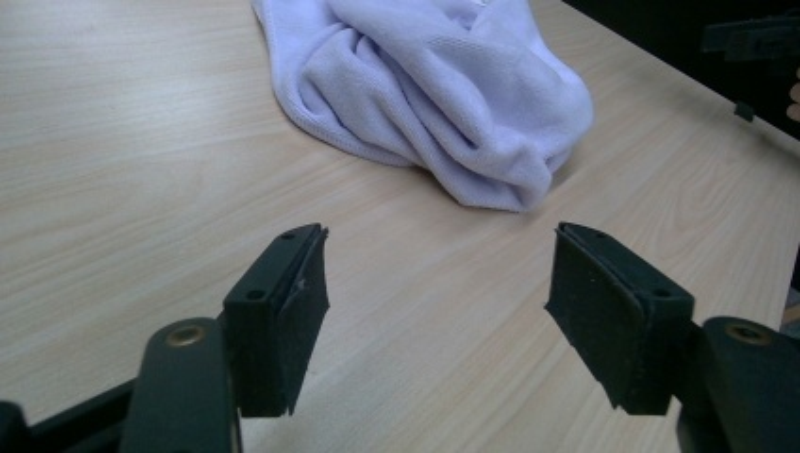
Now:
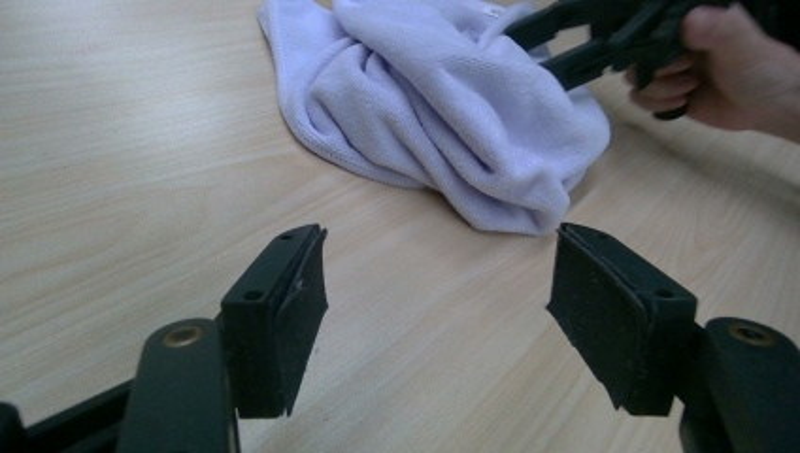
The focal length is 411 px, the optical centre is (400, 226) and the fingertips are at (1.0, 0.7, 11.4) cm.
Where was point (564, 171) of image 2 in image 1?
[547, 150]
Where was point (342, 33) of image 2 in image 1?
[334, 18]
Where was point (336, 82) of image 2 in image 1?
[328, 63]
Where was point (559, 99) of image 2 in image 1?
[542, 80]
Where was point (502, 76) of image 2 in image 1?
[486, 57]
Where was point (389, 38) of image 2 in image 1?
[378, 21]
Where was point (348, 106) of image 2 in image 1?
[338, 86]
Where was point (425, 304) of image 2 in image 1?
[411, 273]
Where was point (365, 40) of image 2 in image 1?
[355, 24]
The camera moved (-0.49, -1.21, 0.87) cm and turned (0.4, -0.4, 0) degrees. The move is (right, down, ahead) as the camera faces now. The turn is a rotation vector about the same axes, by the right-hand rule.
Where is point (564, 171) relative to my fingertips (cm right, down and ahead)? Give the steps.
In image 1: (547, 150)
Lens distortion: small
Without the rotation = (547, 150) rotated by (-0.4, 0.4, 0) degrees = (550, 153)
Parallax in y = 153 - 171 = -18 px
Pixels from centre = 153 - 226 = -73 px
Depth = (focal length × move down - pixels from centre × move ahead) / parallax = (411 × (-1.21) - (-73) × 0.87) / (-18) = (-497.31 - (-63.51)) / (-18) = -433.8 / (-18) = 24.1 cm
Right of the camera = (x - centre x) × depth / focal length = (564 - 400) × 24.1 / 411 = 9.6 cm
Down from the camera = (y - centre y) × depth / focal length = (171 - 226) × 24.1 / 411 = -3.2 cm
Offset = (right, down, depth) - fingertips = (9.6, -3.2, 24.1) - (1.0, 0.7, 11.4) = (8.6, -3.9, 12.7) cm
If I closed now, would that point be between the fingertips? no
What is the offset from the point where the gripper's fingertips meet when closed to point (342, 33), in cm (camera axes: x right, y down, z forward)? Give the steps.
In image 1: (334, 18)
Lens distortion: small
Without the rotation = (334, 18) rotated by (-0.4, 0.4, 0) degrees = (337, 22)
Parallax in y = 22 - 33 = -11 px
Pixels from centre = 22 - 226 = -204 px
Depth = (focal length × move down - pixels from centre × move ahead) / parallax = (411 × (-1.21) - (-204) × 0.87) / (-11) = (-497.31 - (-177.48)) / (-11) = -319.83 / (-11) = 29.1 cm
Right of the camera = (x - centre x) × depth / focal length = (342 - 400) × 29.1 / 411 = -4.1 cm
Down from the camera = (y - centre y) × depth / focal length = (33 - 226) × 29.1 / 411 = -13.7 cm
Offset = (right, down, depth) - fingertips = (-4.1, -13.7, 29.1) - (1.0, 0.7, 11.4) = (-5.1, -14.4, 17.7) cm
If I closed now, would that point be between the fingertips? no
